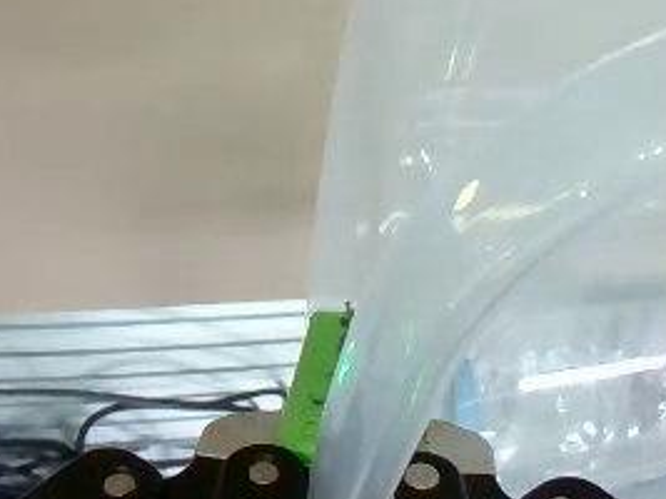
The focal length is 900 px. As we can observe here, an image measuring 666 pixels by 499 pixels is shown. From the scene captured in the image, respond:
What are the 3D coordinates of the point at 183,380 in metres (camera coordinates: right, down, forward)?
(-0.114, 0.102, 0.685)

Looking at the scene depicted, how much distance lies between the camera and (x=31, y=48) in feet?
1.00

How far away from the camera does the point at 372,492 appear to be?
110 mm

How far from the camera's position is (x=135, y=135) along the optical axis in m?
0.34

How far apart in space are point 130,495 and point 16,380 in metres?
0.56

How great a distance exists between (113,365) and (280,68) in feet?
1.25

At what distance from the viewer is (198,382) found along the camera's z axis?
692 mm

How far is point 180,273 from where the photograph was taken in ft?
1.31

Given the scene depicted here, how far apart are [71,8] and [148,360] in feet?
1.32

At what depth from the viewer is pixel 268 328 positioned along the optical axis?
0.67 m

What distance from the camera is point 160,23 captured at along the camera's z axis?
31.0 centimetres

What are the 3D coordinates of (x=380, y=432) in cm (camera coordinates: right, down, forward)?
(0.6, 2.3, 11.0)

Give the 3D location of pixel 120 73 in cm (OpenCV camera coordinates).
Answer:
(-7.8, -6.4, 32.0)

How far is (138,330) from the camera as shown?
0.64 metres

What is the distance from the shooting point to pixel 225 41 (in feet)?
1.05
